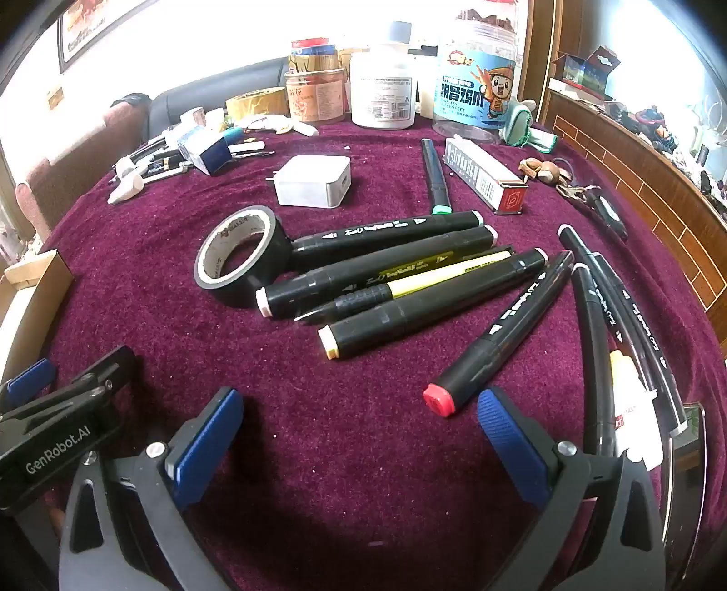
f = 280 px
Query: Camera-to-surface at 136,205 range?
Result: Somewhere near 9.2 inches.
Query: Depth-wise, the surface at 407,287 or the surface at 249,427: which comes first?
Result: The surface at 249,427 sits closer.
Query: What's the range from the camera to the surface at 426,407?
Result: The camera is 4.3 inches from the surface at 426,407.
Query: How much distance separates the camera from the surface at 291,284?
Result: The surface at 291,284 sits about 5.2 inches away.
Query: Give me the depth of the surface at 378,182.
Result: 8.6 inches, roughly.
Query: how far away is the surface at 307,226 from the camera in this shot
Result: Approximately 7.2 inches.
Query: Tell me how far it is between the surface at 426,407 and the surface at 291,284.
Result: About 3.3 inches.
